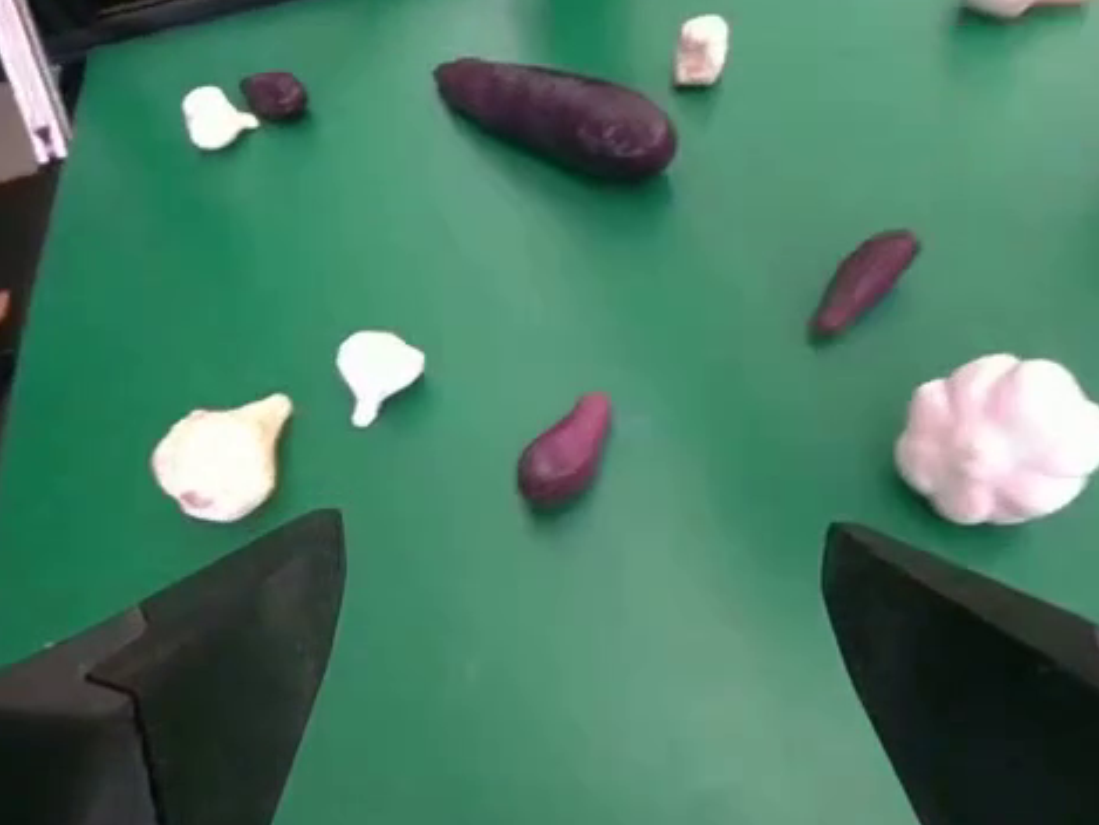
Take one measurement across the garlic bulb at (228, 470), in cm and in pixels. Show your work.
Real size ~ 4.3 cm
Edge pixels: (217, 411), (238, 519)
Size in the image = sqrt((238 - 217)**2 + (519 - 411)**2) = 110 px
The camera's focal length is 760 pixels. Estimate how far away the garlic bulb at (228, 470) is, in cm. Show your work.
Distance = focal length * real size / size in the image = 760 * 4.3 / 110 = 29.7 cm
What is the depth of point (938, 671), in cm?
8.2
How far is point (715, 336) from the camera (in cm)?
33.0
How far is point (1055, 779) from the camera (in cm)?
6.7
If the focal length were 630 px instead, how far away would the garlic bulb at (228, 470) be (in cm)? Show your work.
Distance = focal length * real size / size in the image = 630 * 4.3 / 110 = 24.6 cm
